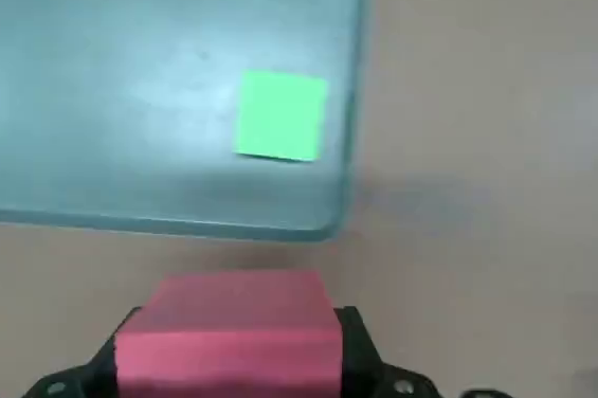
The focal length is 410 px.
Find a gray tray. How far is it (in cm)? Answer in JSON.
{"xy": [98, 50], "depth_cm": 34.7}
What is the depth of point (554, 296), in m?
0.395
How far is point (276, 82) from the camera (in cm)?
29.5
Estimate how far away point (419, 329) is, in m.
0.395
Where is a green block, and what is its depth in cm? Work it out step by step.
Location: (281, 121)
Edges: (276, 157), (286, 75)
Span in pixels = sqrt((286 - 276)^2 + (157 - 75)^2) = 83 px
Physical span ≈ 5.9 cm
Distance from the camera = focal length * physical span / span in pixels = 410 * 5.9 / 83 = 29.1 cm
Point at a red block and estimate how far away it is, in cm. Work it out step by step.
Location: (235, 351)
Edges: (115, 356), (341, 356)
Span in pixels = 341 - 115 = 226 px
Physical span ≈ 5.9 cm
Distance from the camera = focal length * physical span / span in pixels = 410 * 5.9 / 226 = 10.7 cm
